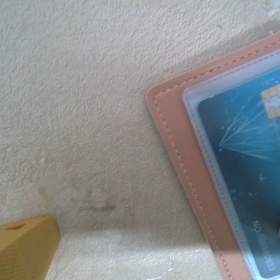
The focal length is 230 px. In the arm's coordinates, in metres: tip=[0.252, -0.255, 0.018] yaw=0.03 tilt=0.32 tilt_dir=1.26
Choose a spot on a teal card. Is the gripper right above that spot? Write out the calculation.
Teal card: pixel (259, 169)
Where the gripper would land: (164, 217)
Gap right in the image ~ 0.037 m
Gap up in the image ~ 0.022 m
Image right, in the arm's axes = (cos(yaw), sin(yaw)) = (cos(0.03), sin(0.03)) = (1.000, 0.030)
Image up, in the arm's axes = (-sin(yaw), cos(yaw)) = (-0.030, 1.000)
Move = gap right * image right + gap up * image up = 0.037 * (1.000, 0.030) + 0.022 * (-0.030, 1.000) = (0.036, 0.023) m
New position = tip + move = (0.252, -0.255) + (0.036, 0.023) = (0.288, -0.232) m
Length of the move = sqrt(0.036**2 + 0.023**2) = 0.043 m
Lined up (within 0.02 m)? 0.043 >= 0.02, so no
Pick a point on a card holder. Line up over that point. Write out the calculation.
Card holder: pixel (177, 151)
Where the gripper would land: (164, 217)
Gap right in the image ~ 0.006 m
Gap up in the image ~ 0.029 m
Image right, in the arm's axes = (cos(yaw), sin(yaw)) = (cos(0.03), sin(0.03)) = (1.000, 0.030)
Image up, in the arm's axes = (-sin(yaw), cos(yaw)) = (-0.030, 1.000)
Move = gap right * image right + gap up * image up = 0.006 * (1.000, 0.030) + 0.029 * (-0.030, 1.000) = (0.005, 0.029) m
New position = tip + move = (0.252, -0.255) + (0.005, 0.029) = (0.257, -0.226) m
Length of the move = sqrt(0.005**2 + 0.029**2) = 0.029 m
Lined up to begin with (within 0.02 m)? 0.029 >= 0.02, so no
